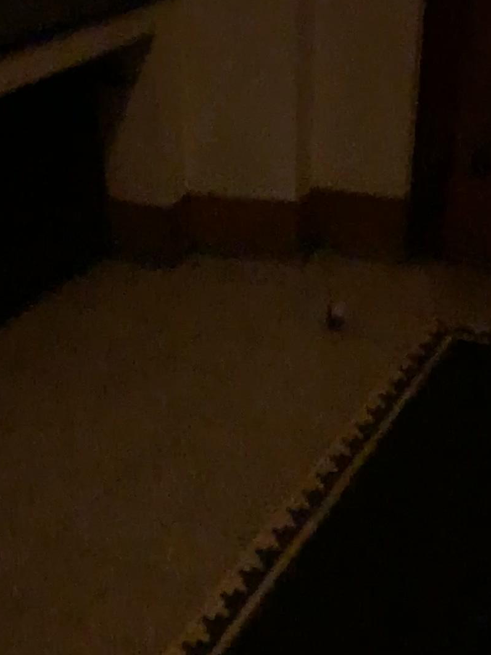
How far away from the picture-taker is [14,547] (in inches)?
83.3

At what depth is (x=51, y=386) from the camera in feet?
8.88

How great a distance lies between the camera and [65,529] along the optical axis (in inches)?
85.7

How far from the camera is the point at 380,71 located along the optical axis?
3238 millimetres

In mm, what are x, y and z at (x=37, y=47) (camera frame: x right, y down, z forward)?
(-562, -754, 2656)

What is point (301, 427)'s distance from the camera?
2520 millimetres

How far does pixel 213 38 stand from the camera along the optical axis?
10.6 feet

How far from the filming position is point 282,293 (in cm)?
319

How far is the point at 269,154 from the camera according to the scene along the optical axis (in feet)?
11.0

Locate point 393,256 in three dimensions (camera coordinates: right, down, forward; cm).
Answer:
(50, -24, 341)

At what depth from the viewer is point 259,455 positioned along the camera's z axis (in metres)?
2.42
